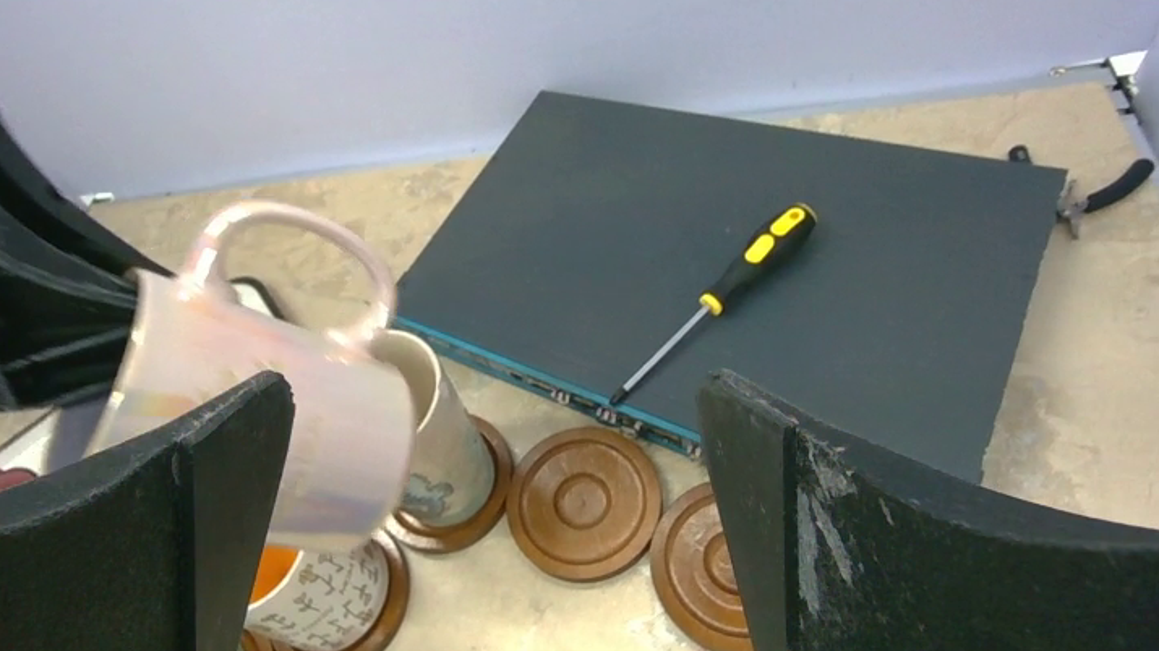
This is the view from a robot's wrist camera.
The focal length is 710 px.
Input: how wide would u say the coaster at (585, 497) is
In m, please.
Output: 0.11
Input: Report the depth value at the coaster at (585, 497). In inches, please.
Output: 19
